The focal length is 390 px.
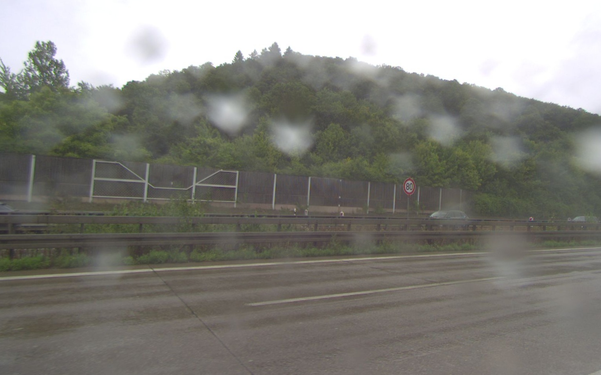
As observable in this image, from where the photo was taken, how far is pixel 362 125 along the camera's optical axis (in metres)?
59.9

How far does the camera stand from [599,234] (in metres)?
21.6

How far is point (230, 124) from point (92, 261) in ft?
240

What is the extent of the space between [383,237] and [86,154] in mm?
27948

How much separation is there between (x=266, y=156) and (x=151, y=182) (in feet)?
38.6

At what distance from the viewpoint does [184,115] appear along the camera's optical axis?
80597mm

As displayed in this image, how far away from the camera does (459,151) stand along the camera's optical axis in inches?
2159

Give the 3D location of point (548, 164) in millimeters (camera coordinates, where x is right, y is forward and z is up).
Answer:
(42766, 65554, 3896)

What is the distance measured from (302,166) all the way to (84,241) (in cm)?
3215

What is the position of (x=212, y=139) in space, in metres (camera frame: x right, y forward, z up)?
(-8.67, 38.41, 4.54)

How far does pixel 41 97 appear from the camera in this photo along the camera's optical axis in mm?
33523

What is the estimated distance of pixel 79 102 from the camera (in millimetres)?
34745

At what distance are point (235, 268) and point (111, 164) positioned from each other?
26.0m

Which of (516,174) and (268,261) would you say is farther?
(516,174)

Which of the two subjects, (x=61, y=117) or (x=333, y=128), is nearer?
(x=61, y=117)

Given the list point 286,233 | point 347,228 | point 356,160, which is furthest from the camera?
point 356,160

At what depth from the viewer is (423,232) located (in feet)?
47.9

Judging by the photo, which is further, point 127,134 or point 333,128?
point 333,128

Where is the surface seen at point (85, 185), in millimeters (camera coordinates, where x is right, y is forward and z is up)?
(-17164, 31308, 121)

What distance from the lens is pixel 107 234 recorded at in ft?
30.9

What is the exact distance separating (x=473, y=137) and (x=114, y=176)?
60710mm

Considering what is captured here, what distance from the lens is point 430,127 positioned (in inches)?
679

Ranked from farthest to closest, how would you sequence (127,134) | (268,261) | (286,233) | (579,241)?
(127,134), (579,241), (286,233), (268,261)
